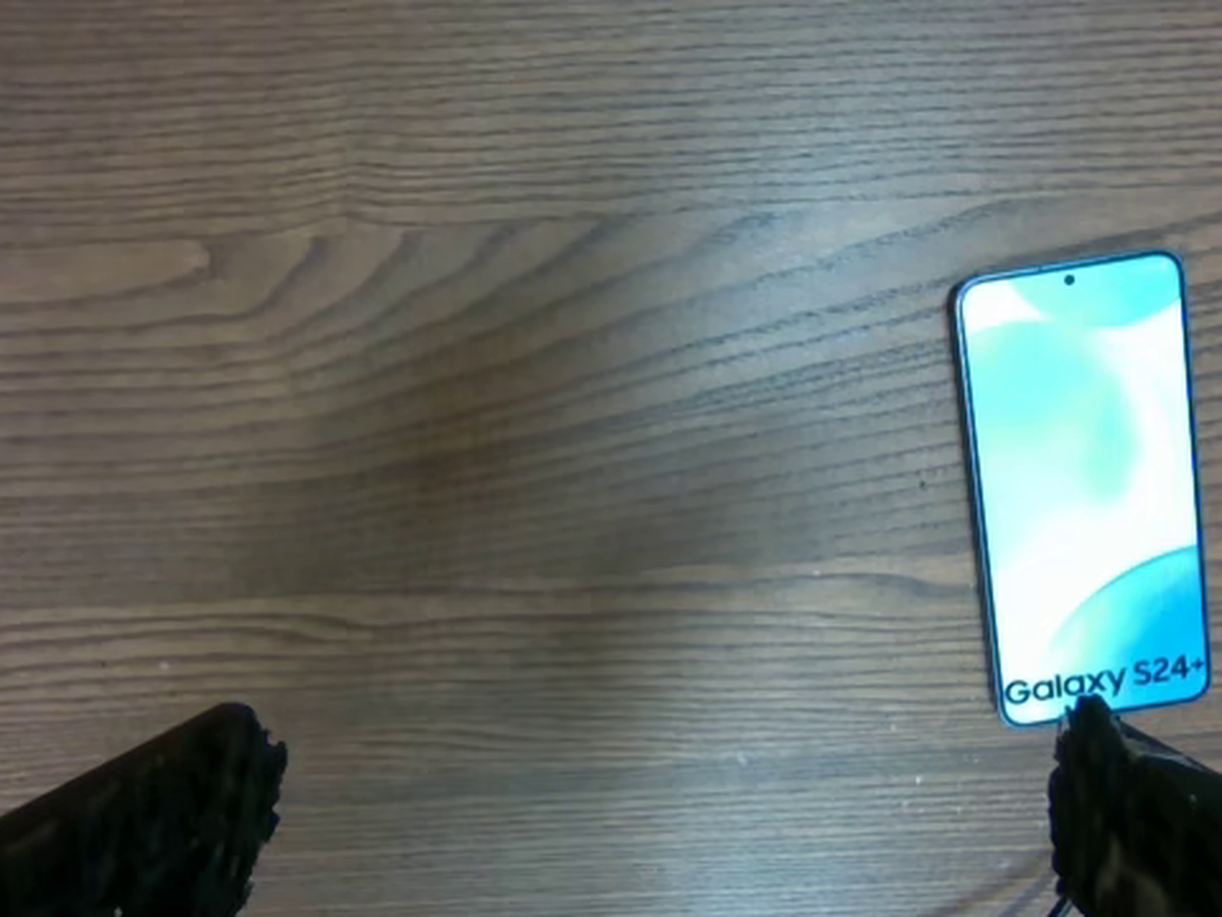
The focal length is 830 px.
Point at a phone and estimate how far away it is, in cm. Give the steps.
Position in the image: (1070, 329)
Edges: (973, 499), (1194, 477)
Apparent size = √((1194 - 973)² + (499 - 477)²) = 222 px
Real size ≈ 7.6 cm
Depth = focal length · real size / apparent size = 830 · 7.6 / 222 = 28.4 cm
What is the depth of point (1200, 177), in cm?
27.4
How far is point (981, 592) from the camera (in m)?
0.29
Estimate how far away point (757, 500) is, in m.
0.29
